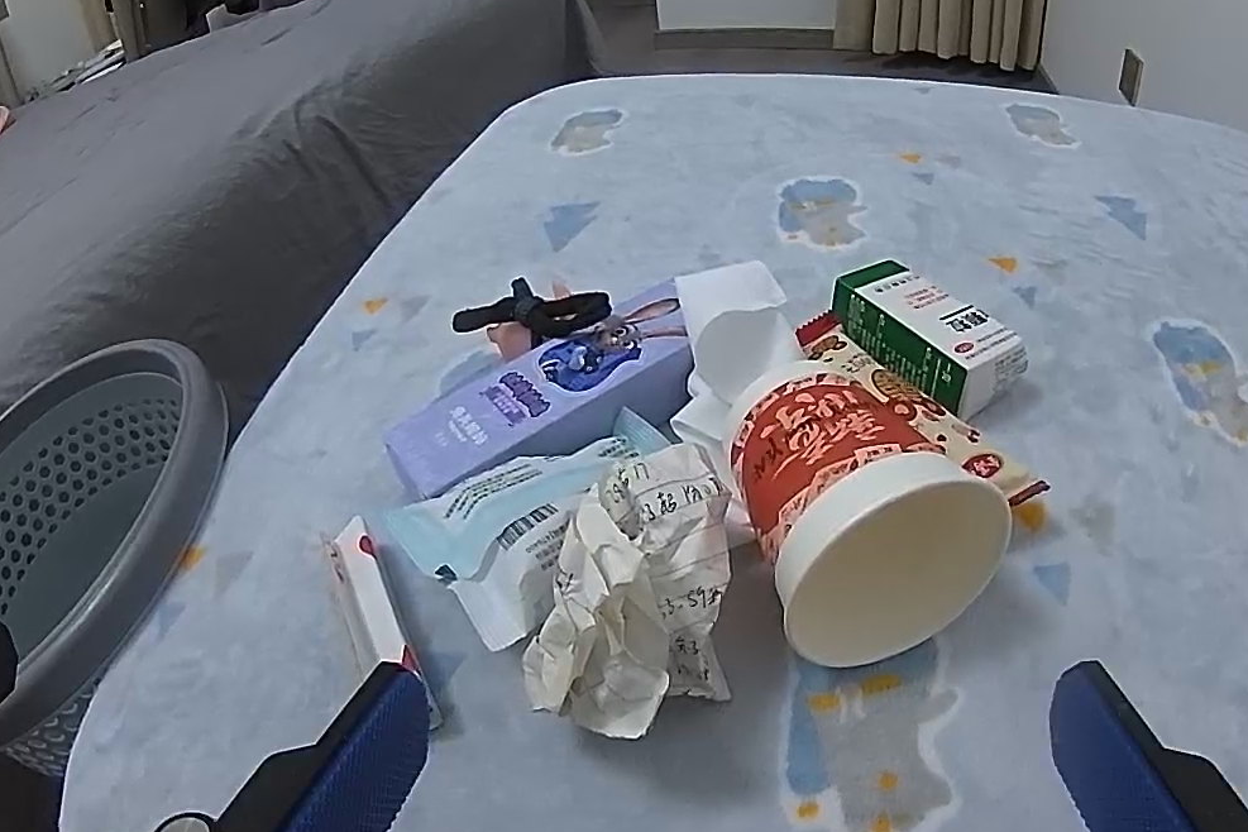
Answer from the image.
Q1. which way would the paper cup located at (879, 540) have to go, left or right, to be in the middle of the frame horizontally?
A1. Left

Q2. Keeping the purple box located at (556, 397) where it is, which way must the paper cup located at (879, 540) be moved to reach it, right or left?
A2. Left

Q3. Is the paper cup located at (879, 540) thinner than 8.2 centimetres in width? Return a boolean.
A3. True

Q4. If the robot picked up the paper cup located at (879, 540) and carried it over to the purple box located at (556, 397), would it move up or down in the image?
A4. Up

